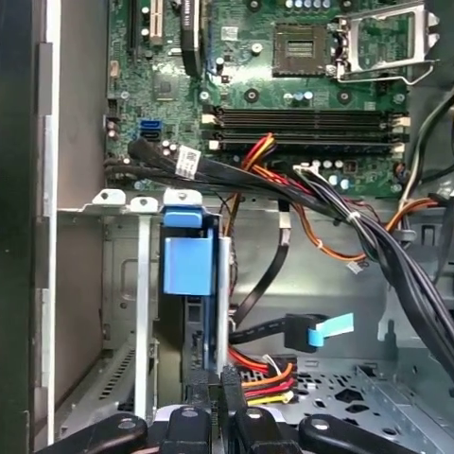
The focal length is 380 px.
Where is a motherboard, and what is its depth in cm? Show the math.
Position in the image: (211, 76)
Endpoints: (107, 91), (406, 99)
Apparent size = √((406 − 107)² + (99 − 91)²) = 299 px
Actual size ≈ 24.3 cm
Depth = focal length × actual size ÷ apparent size = 380 × 24.3 ÷ 299 = 30.9 cm
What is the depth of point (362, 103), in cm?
30.2
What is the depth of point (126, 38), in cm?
31.0
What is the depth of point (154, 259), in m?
0.180
